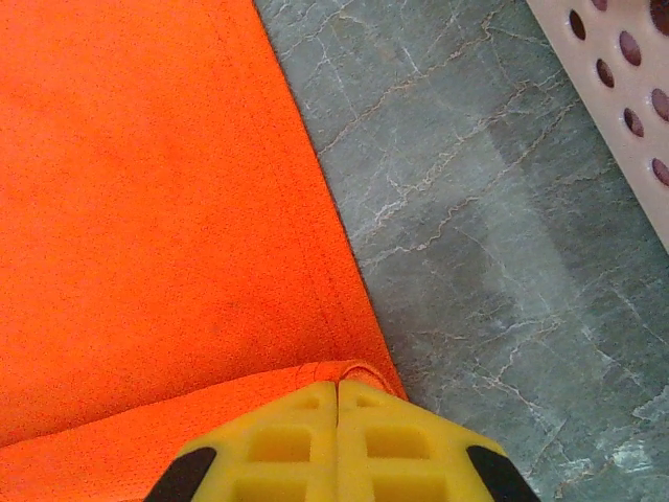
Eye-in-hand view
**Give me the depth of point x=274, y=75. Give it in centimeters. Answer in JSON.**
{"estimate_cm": 14.9}

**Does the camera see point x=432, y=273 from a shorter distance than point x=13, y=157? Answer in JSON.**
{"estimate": true}

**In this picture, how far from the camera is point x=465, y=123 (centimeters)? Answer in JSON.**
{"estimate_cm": 13.5}

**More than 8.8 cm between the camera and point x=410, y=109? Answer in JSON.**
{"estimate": true}

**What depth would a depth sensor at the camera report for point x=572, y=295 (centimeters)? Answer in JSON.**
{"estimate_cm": 12.9}

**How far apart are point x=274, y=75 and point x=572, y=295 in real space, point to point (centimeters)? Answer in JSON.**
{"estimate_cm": 12.7}

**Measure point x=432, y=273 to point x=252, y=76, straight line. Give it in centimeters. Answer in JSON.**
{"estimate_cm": 9.7}

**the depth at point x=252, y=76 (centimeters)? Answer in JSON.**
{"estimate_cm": 15.0}

